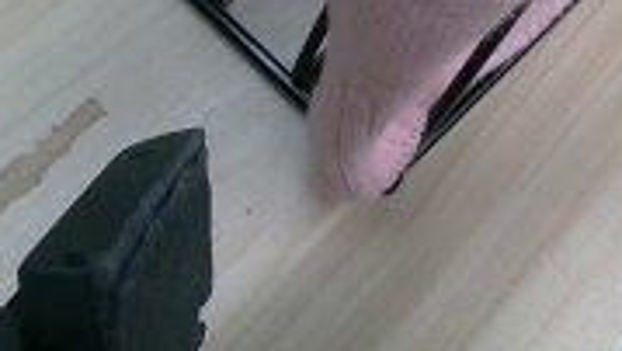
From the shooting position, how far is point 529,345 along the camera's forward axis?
16.8 cm

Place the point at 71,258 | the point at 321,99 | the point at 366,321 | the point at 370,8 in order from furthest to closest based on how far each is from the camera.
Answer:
the point at 366,321 → the point at 321,99 → the point at 370,8 → the point at 71,258

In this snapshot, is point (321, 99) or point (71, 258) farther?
point (321, 99)

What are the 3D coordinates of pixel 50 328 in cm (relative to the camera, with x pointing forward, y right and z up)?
(7.2, -2.4, -1.4)

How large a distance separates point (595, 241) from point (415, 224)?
0.04m

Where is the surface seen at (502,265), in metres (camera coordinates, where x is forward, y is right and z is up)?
(0.174, 0.045, -0.021)

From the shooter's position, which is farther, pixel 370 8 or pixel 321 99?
pixel 321 99

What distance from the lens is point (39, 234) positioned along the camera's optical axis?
6.72 inches

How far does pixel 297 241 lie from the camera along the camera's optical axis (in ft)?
0.57

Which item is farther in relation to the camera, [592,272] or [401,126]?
[592,272]

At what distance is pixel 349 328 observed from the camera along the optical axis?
16.8cm

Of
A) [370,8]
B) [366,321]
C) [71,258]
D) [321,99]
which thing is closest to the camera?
[71,258]

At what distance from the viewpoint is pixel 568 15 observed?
0.639 feet

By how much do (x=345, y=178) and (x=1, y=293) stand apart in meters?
0.08

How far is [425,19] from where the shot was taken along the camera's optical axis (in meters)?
0.10

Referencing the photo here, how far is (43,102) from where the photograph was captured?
0.590ft

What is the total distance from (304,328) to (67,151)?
0.07 m

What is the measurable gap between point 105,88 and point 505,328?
4.27 inches

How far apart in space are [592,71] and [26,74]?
0.14m

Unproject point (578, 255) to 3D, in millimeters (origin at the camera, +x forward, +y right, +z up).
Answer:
(175, 64, -19)

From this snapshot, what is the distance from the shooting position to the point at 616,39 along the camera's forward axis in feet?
0.63

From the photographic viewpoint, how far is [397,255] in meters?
0.17
